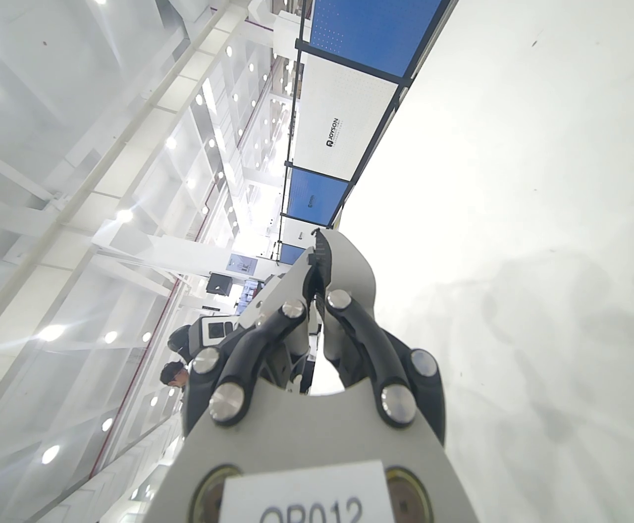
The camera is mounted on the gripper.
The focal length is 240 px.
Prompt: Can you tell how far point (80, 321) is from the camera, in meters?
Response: around 4.935 meters

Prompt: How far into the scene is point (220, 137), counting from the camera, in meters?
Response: around 6.845 meters

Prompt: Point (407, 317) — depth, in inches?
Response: around 9.2 inches

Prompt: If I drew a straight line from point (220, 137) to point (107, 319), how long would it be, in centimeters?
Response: around 594.3 centimeters

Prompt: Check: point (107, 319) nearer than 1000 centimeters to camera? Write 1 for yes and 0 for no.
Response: 1

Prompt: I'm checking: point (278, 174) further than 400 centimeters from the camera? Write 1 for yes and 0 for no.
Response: 1

